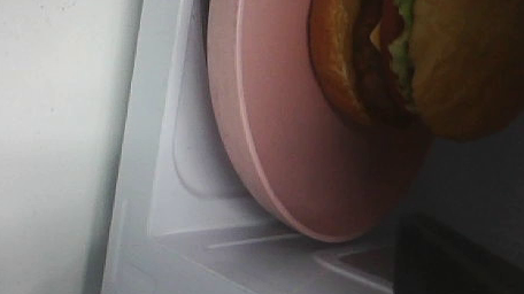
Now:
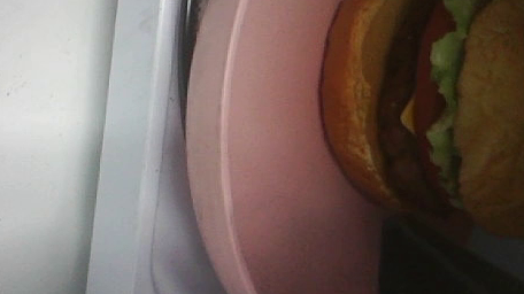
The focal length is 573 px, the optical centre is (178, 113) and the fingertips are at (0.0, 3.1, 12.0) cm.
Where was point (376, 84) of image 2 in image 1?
[352, 14]
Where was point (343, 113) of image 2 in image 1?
[326, 36]
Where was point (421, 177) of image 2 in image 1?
[383, 88]
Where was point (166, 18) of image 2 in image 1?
out of view
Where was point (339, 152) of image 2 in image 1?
[322, 72]
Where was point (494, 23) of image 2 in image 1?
out of view
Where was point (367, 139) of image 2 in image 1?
[343, 58]
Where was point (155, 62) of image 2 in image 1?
out of view
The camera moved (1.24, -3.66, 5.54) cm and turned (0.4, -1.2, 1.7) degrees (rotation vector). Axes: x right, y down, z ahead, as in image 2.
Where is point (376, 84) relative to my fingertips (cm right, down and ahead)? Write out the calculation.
In image 1: (352, 14)
Lens distortion: small
Without the rotation = (352, 14) rotated by (-0.4, 1.2, -1.7) degrees = (362, 12)
Shift in y = 12 - 84 = -72 px
Pixels from centre = 12 - 113 = -101 px
Depth = (focal length · move down - pixels from centre · move ahead) / shift = (573 · (-3.66) - (-101) · 5.54) / (-72) = (-2097.18 - (-559.54)) / (-72) = -1537.64 / (-72) = 21.4 cm
Right of the camera = (x - centre x) · depth / focal length = (376 - 178) · 21.4 / 573 = 7.4 cm
Down from the camera = (y - centre y) · depth / focal length = (84 - 113) · 21.4 / 573 = -1.1 cm
From the fingertips = (right, down, depth) - fingertips = (7.4, -1.1, 21.4) - (0.0, 3.1, 12.0) = (7.4, -4.2, 9.4) cm
Between the fingers? no
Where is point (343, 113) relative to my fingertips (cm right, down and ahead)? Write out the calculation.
In image 1: (326, 36)
Lens distortion: small
Without the rotation = (326, 36) rotated by (-0.4, 1.2, -1.7) degrees = (336, 35)
Shift in y = 35 - 113 = -78 px
Pixels from centre = 35 - 113 = -78 px
Depth = (focal length · move down - pixels from centre · move ahead) / shift = (573 · (-3.66) - (-78) · 5.54) / (-78) = (-2097.18 - (-432.12)) / (-78) = -1665.06 / (-78) = 21.3 cm
Right of the camera = (x - centre x) · depth / focal length = (343 - 178) · 21.3 / 573 = 6.1 cm
Down from the camera = (y - centre y) · depth / focal length = (113 - 113) · 21.3 / 573 = 0.0 cm
From the fingertips = (right, down, depth) - fingertips = (6.1, 0.0, 21.3) - (0.0, 3.1, 12.0) = (6.1, -3.1, 9.3) cm
Between the fingers? no
